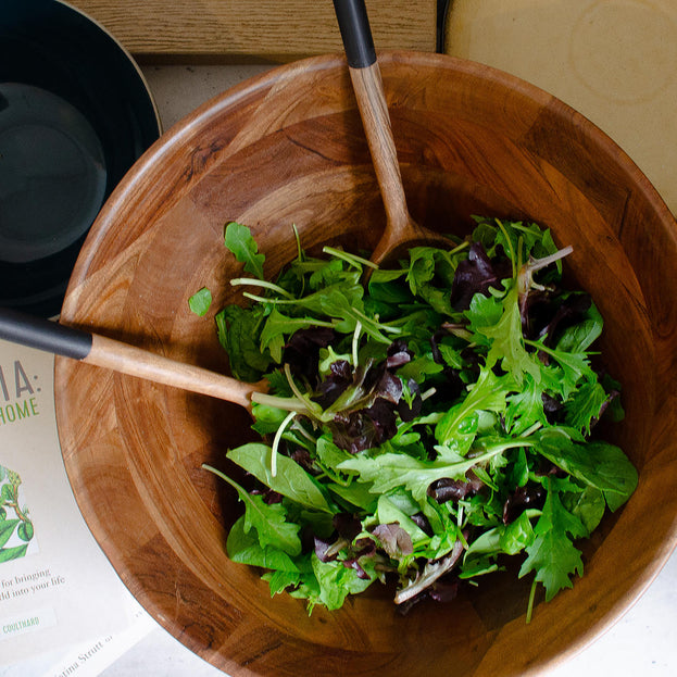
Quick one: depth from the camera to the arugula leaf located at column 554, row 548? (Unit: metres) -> It's 0.577 metres away.
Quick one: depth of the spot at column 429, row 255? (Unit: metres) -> It's 0.601 metres away.
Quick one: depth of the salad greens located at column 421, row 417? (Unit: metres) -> It's 0.581 metres away.
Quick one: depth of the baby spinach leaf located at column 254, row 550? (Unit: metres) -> It's 0.609 metres away.
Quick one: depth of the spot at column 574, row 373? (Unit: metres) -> It's 0.582 metres away.
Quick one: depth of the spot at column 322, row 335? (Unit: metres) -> It's 0.608 metres away.
